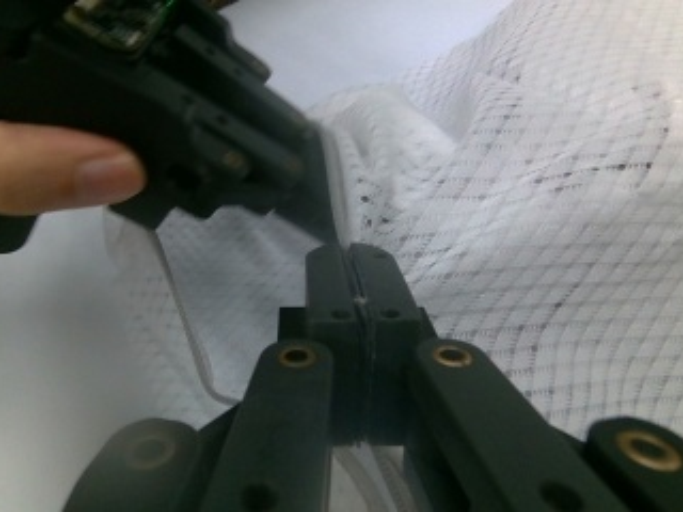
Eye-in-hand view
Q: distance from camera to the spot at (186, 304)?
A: around 193 mm
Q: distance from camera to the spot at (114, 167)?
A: around 108 mm
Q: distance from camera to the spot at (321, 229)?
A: around 164 mm
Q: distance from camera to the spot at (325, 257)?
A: around 110 mm
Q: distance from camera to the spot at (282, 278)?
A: around 194 mm
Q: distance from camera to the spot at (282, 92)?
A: around 268 mm
